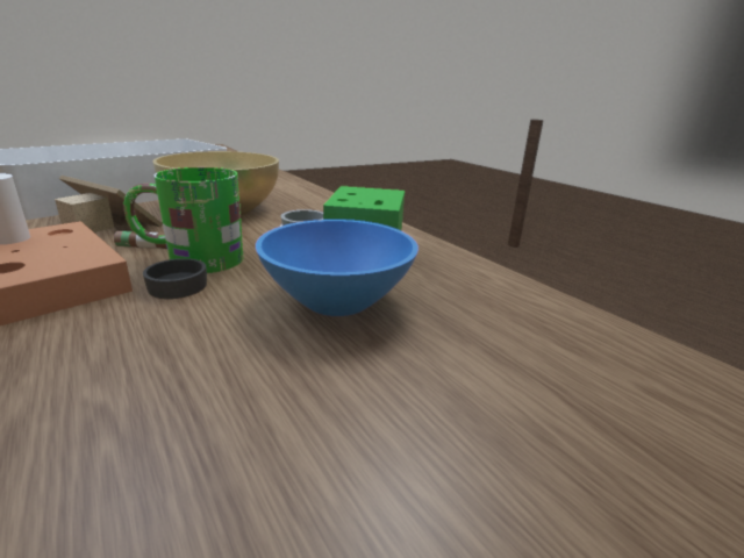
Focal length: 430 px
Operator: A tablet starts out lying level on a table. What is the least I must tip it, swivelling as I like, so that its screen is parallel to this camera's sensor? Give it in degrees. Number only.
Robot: 66
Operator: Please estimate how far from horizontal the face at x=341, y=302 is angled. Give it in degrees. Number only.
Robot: 51
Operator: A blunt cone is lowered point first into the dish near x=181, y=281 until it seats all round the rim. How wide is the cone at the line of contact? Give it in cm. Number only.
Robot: 5.0
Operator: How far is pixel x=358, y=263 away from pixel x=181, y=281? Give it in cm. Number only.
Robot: 17.0
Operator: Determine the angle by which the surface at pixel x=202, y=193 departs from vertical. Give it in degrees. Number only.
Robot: 0
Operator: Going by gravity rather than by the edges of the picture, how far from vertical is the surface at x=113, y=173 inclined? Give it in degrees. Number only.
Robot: 0
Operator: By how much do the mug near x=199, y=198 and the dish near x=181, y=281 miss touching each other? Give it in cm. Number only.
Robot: 0.4
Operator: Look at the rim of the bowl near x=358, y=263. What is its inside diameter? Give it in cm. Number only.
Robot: 13.5
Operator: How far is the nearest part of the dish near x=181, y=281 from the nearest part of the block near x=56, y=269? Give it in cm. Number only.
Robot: 1.2
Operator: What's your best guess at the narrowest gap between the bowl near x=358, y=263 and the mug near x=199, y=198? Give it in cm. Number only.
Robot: 6.7
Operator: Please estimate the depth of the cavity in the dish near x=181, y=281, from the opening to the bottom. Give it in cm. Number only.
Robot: 1.4
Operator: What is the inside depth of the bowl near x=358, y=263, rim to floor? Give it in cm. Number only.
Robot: 5.3
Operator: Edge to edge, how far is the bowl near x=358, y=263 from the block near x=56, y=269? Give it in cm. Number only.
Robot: 12.8
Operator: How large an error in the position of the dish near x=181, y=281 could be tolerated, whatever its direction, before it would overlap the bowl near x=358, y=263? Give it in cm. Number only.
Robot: 7.0
